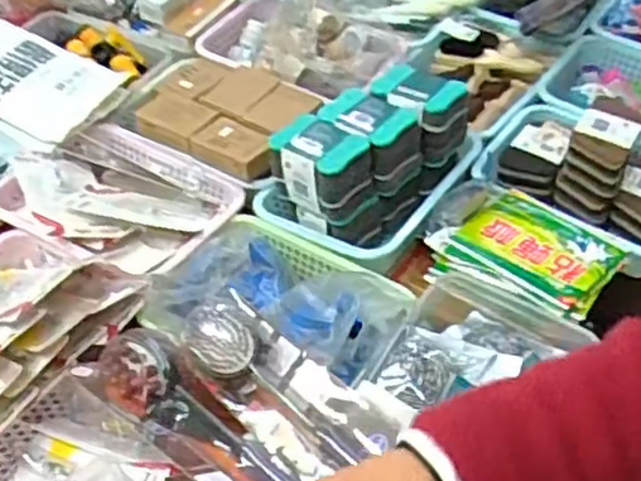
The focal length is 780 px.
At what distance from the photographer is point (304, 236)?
104.3 cm

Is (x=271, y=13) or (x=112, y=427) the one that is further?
(x=271, y=13)

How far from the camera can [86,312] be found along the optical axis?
0.91 metres

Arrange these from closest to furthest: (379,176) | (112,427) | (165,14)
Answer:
(112,427)
(379,176)
(165,14)

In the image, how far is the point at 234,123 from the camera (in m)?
1.19

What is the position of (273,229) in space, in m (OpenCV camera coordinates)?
(-0.062, -0.012, 1.065)

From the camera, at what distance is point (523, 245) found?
986 millimetres

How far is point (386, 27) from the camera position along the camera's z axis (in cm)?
145.7

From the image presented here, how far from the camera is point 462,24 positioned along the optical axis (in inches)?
55.10

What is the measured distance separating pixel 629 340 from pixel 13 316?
0.70 m

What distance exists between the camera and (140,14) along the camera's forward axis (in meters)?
1.50

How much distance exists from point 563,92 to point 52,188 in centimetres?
77.7

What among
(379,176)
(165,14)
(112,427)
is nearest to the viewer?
(112,427)

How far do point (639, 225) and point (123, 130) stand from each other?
77.3 cm

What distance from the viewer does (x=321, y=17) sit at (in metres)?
1.35

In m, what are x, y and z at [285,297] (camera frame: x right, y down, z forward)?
(-0.041, 0.071, 0.950)

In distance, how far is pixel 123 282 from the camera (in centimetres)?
100.5

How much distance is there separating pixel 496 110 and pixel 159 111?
51.4cm

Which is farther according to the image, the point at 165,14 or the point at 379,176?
the point at 165,14

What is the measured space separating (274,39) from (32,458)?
78.3cm

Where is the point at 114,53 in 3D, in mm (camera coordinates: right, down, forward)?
(-349, -311, 1416)

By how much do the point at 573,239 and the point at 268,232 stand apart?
1.305 ft
